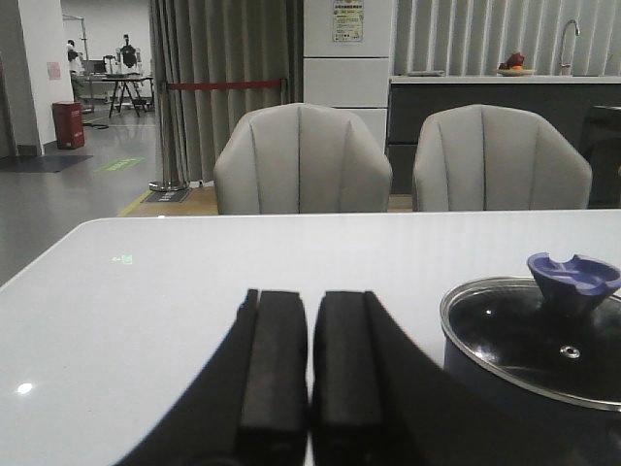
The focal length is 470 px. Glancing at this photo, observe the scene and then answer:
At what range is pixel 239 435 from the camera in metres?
0.070

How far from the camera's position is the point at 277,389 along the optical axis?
0.080 metres

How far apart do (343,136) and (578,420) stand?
108.7 cm

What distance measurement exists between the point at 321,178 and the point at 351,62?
189.2cm

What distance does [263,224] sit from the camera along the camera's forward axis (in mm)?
835

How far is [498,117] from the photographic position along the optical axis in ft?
4.412

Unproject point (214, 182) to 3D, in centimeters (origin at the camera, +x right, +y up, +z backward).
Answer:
(-24.6, 7.5, -121.8)

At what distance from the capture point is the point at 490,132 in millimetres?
1343

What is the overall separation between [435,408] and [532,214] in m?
0.923

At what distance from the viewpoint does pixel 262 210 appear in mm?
1306

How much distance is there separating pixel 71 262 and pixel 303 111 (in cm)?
84.3

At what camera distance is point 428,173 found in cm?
123.8

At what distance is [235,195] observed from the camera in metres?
1.227

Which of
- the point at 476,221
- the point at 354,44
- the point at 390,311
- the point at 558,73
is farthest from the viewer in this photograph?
the point at 558,73

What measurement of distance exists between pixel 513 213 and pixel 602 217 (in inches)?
6.07

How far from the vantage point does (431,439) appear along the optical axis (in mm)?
64

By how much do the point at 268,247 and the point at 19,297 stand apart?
329 mm

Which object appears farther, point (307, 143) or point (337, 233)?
point (307, 143)

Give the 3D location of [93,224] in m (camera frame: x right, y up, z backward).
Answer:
(-0.369, -0.023, -0.812)

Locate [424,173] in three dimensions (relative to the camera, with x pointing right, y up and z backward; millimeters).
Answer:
(293, 98, -1230)

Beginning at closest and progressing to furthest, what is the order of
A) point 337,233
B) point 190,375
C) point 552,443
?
point 552,443 < point 190,375 < point 337,233

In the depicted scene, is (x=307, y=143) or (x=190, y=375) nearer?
(x=190, y=375)
